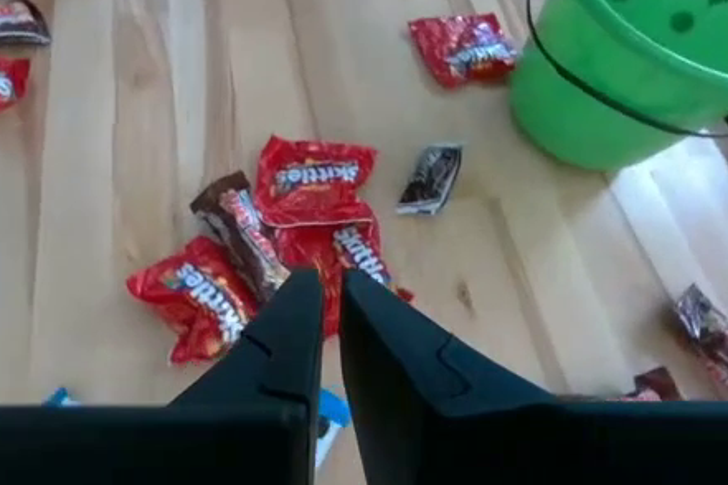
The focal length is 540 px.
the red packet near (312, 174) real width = 0.064 meters
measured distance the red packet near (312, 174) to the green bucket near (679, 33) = 0.292 meters
